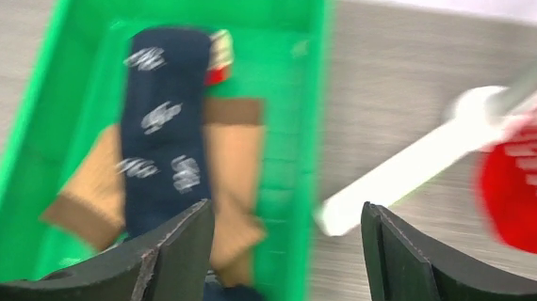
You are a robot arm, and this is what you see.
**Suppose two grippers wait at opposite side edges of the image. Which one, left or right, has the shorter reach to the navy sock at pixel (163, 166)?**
left

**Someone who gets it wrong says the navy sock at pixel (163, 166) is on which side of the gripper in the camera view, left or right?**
right

